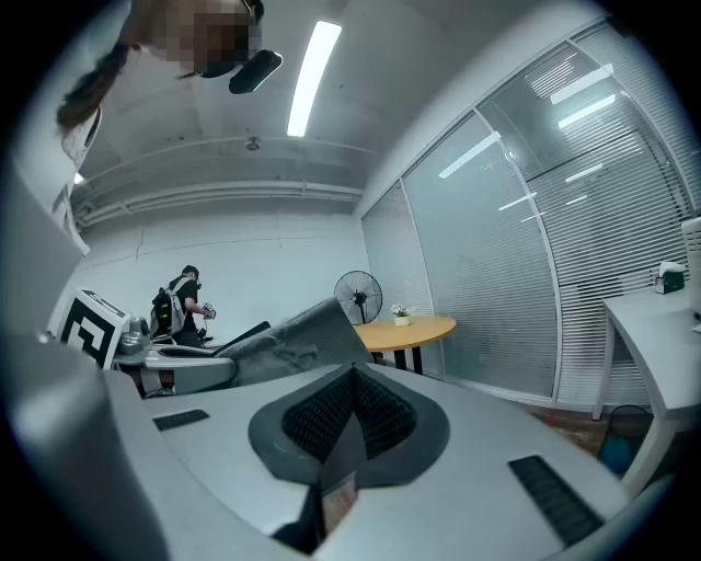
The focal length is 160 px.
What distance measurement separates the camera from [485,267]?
109.3 cm

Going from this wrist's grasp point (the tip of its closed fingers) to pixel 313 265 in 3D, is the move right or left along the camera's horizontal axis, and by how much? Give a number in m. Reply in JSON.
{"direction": "left", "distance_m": 0.611}

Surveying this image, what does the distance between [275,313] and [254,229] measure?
1.335 metres

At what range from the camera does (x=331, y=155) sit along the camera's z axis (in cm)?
236.6

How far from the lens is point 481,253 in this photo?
3.655 ft

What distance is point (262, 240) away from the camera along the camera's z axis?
230.5 centimetres

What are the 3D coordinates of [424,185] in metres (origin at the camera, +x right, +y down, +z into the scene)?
(0.745, -0.997, 1.518)

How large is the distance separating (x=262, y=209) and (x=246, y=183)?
55.7 cm

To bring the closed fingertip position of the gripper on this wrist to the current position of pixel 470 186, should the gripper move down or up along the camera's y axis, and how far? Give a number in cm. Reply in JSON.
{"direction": "up", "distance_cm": 83.1}

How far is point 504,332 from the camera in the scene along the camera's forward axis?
0.969 m

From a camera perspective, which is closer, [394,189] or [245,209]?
[394,189]

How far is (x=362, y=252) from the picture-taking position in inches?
111.09

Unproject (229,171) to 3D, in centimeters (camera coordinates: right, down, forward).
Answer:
(-199.2, -176.0, 200.4)

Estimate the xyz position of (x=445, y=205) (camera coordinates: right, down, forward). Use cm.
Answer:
(85.5, -70.1, 134.7)

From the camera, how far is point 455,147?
1.110 metres

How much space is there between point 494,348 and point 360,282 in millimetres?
1808

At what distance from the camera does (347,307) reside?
7.731 feet

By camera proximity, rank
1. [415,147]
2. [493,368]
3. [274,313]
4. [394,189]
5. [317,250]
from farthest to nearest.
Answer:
[317,250] > [274,313] > [394,189] > [415,147] > [493,368]

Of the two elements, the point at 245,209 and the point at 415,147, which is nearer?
the point at 415,147

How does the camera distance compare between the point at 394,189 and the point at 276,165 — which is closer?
the point at 394,189

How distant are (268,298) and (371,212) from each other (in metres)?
2.030

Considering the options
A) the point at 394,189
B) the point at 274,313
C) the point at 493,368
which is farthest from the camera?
the point at 274,313

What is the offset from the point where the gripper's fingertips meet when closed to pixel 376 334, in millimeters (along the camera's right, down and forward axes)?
(178, 349, 1083)

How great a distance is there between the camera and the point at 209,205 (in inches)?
80.18

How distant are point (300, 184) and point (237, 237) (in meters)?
1.237

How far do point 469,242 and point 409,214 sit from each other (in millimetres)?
807

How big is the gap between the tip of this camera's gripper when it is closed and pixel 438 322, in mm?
1306
